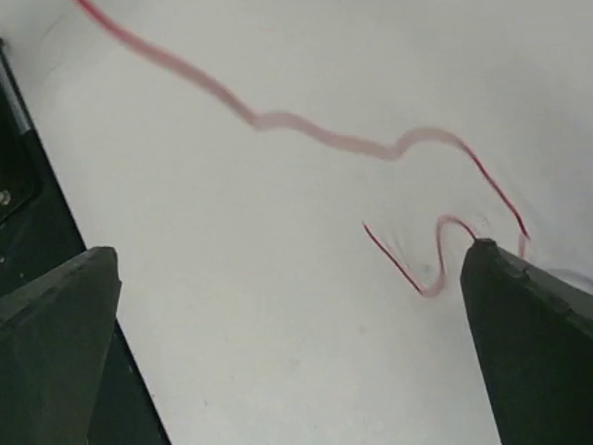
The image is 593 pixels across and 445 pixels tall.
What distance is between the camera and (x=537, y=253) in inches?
14.70

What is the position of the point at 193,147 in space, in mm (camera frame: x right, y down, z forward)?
(-83, -61, 484)

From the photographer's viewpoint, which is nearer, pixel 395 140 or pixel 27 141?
pixel 395 140

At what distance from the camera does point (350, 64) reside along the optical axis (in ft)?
1.437

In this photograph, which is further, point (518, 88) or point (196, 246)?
point (196, 246)

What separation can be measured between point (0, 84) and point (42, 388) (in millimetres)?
561

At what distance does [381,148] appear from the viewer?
0.421 metres

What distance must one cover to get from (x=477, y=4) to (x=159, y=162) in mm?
273

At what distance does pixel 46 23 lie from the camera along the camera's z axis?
22.47 inches

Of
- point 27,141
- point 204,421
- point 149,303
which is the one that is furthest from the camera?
point 27,141

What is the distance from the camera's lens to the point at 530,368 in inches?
4.32

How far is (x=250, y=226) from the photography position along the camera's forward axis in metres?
0.455

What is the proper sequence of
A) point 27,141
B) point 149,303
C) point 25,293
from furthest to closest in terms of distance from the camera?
point 27,141, point 149,303, point 25,293

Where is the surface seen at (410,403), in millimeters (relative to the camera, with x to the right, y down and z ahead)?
(73, 116, 393)

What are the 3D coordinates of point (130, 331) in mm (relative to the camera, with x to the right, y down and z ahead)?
(-133, 86, 486)

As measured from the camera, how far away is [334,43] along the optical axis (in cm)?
44.6

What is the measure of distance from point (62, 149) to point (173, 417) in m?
0.256

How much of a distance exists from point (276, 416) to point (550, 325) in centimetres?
35.2

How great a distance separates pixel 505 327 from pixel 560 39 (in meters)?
0.323

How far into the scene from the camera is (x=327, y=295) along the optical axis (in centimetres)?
42.5

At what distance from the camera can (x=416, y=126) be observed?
413mm

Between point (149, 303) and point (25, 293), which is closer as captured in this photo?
point (25, 293)

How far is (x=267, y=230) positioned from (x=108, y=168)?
6.48 inches
